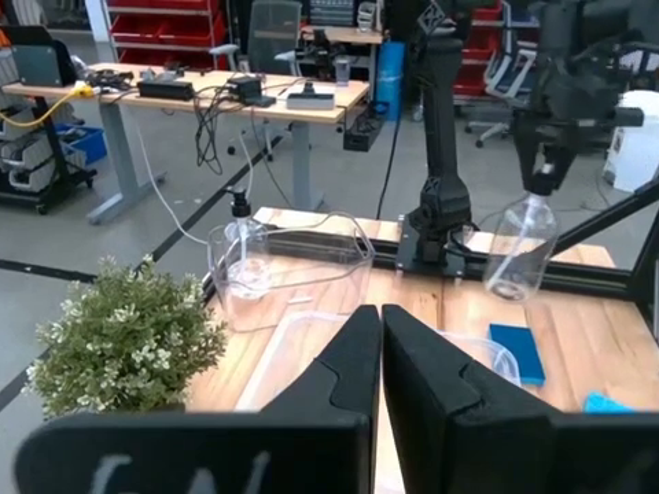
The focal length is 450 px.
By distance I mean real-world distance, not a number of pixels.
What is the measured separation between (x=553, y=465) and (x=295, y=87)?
2.390m

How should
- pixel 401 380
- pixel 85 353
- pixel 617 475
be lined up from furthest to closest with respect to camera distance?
pixel 85 353, pixel 401 380, pixel 617 475

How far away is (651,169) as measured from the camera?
9.523 feet

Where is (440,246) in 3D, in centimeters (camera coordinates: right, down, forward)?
(20.1, -0.1, 80.4)

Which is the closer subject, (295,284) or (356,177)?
(295,284)

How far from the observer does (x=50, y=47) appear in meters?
2.241

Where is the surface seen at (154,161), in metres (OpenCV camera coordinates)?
(-1.361, -0.667, 3.493)

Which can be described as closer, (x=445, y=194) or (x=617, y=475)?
(x=617, y=475)

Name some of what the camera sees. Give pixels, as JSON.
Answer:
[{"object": "small clear bottle", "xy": [519, 250]}]

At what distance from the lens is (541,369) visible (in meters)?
0.617

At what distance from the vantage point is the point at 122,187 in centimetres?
288.4

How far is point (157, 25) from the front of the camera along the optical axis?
4664mm

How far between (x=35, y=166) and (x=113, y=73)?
77.2cm

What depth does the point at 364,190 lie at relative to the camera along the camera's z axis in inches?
121.81

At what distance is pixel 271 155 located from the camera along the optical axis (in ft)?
11.584

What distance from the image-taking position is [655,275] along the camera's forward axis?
2.311 feet

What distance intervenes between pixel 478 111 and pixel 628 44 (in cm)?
394.7

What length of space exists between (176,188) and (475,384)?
3.257m
